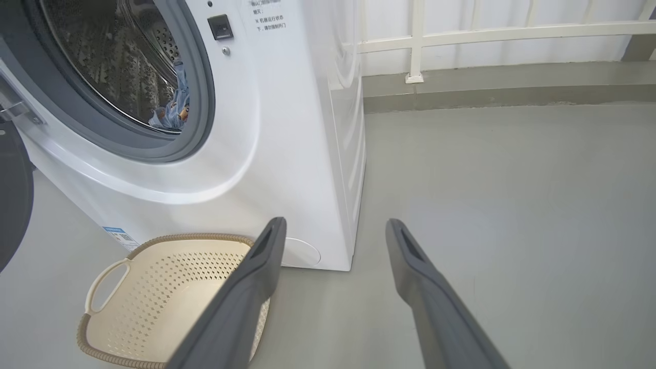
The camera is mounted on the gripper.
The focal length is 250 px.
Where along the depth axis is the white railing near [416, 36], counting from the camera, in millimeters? 902 millimeters
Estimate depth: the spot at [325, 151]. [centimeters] 31.2 centimeters
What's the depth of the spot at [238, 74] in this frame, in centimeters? 28.2 centimeters
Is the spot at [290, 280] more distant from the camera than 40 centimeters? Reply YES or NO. YES
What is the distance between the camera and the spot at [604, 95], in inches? 30.8 inches
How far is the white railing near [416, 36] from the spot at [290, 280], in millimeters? 922 millimeters
